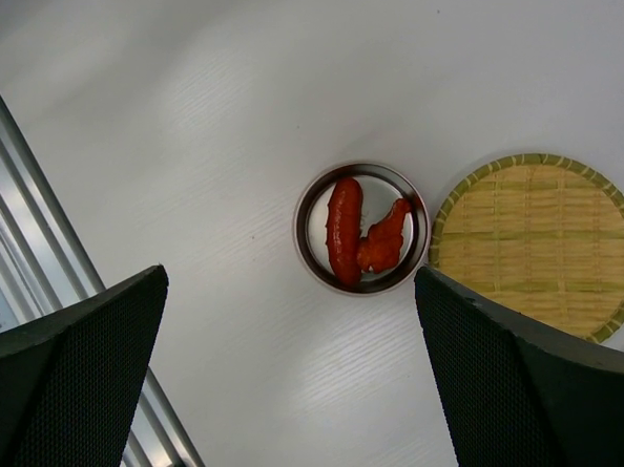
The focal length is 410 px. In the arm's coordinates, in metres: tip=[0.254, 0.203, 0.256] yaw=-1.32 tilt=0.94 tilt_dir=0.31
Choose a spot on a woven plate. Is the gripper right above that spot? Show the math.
Woven plate: pixel (533, 231)
Spot straight below the gripper: (312, 257)
Offset right in the picture ≈ 0.196 m
Offset up in the picture ≈ 0.024 m
Picture right, in the arm's axes = (cos(yaw), sin(yaw)) = (cos(-1.32), sin(-1.32)) = (0.248, -0.969)
Picture up, in the arm's axes = (-sin(yaw), cos(yaw)) = (0.969, 0.248)
Move = offset right × picture right + offset up × picture up = 0.196 × (0.248, -0.969) + 0.024 × (0.969, 0.248) = (0.072, -0.184) m
Goal = tip + move = (0.254, 0.203) + (0.072, -0.184) = (0.326, 0.019) m
Distance to move = √(0.072² + (-0.184)²) = 0.198 m
Lined up (within 0.02 m)? 0.198 ≥ 0.02, so no
